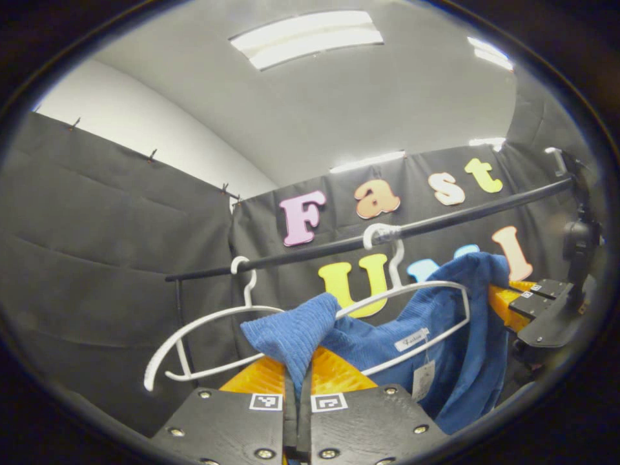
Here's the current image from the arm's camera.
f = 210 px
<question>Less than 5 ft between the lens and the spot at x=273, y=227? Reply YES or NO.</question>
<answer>YES</answer>
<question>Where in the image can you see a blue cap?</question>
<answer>This photo doesn't show any blue cap.</answer>
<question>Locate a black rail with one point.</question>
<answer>x=452, y=219</answer>
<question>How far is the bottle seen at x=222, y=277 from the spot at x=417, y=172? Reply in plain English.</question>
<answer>I can't see the bottle here.</answer>
